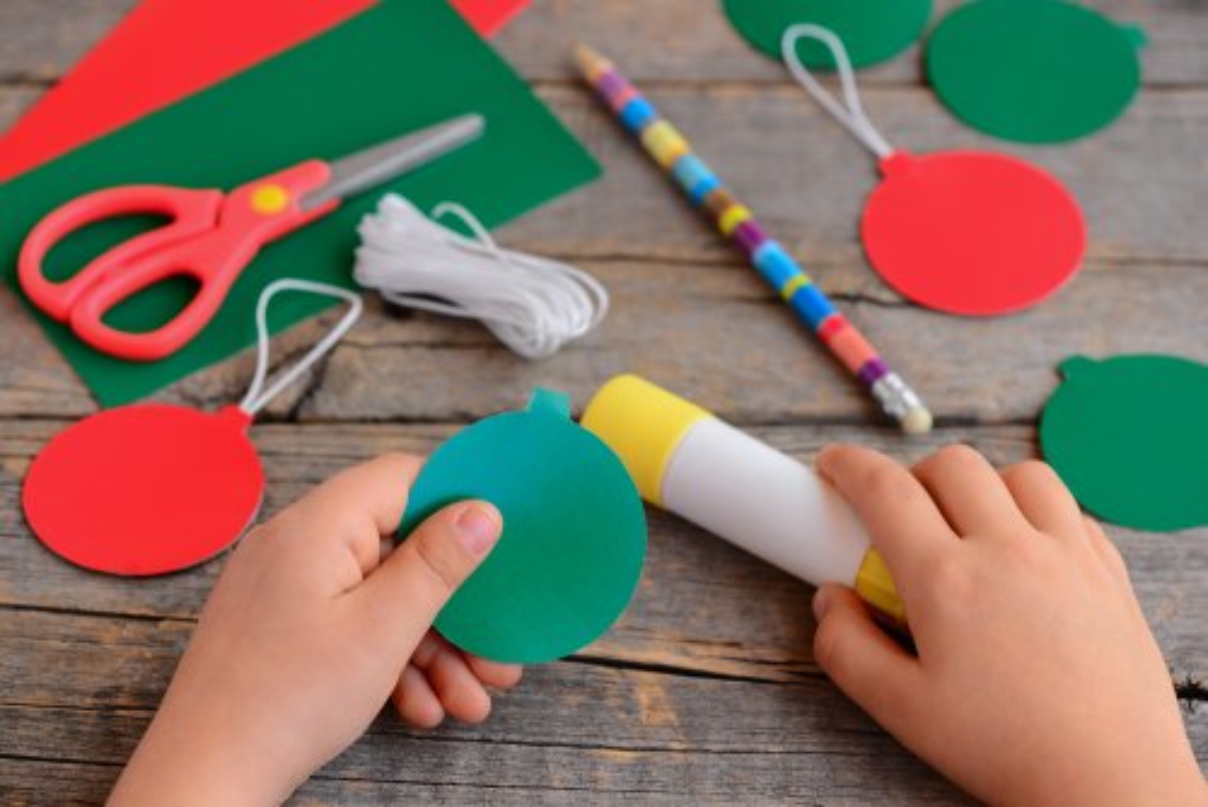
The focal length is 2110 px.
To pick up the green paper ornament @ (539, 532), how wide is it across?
Around 0.063m
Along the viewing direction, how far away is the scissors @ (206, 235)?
Around 0.590m
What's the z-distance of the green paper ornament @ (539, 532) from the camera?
Around 0.496m
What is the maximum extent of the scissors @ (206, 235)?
Around 0.134m
